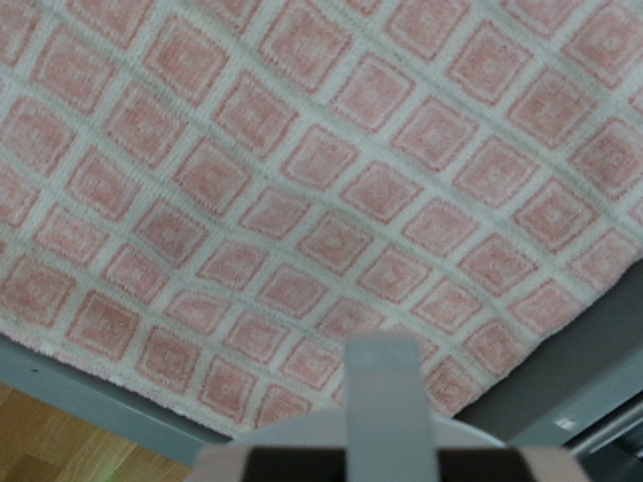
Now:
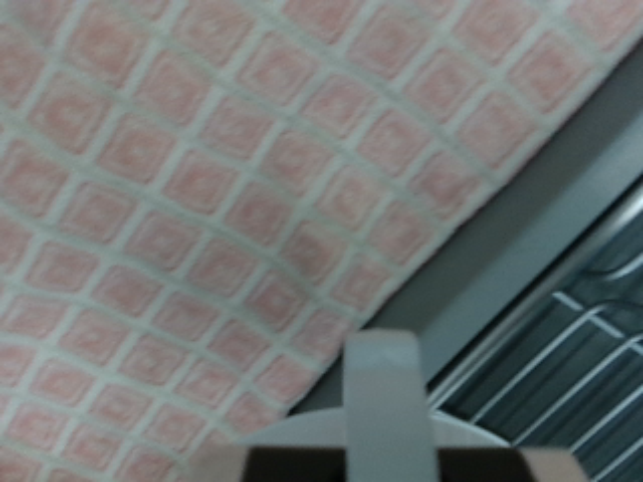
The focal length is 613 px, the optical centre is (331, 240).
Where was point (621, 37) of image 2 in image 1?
out of view
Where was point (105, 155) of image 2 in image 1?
[396, 19]
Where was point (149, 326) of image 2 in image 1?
[391, 237]
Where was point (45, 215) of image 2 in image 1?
[314, 92]
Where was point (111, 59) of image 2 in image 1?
out of view
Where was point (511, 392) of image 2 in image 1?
out of view
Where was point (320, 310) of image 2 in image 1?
[606, 232]
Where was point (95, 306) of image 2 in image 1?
[337, 209]
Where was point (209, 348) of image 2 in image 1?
[453, 268]
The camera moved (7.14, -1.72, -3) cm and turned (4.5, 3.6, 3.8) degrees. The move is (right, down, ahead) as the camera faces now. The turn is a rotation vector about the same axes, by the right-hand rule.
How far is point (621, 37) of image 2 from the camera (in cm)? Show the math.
Same point in image 1: out of view, so can't triangulate
Estimated depth ≈ 17.5 cm
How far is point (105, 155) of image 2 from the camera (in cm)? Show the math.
Same point in image 1: (396, 19)
Lens distortion: small
Without the rotation = (396, 19) rotated by (-4.5, -3.6, -3.8) degrees = (343, 70)
Disparity in x = 343 - 105 = 238 px
Pixels from centre = 343 - 331 = 12 px
Depth = (focal length · move right - pixels from centre · move ahead) / disparity = (613 · 7.14 - 12 · (-3)) / 238 = (4376.82 - (-36)) / 238 = 4412.82 / 238 = 18.5 cm
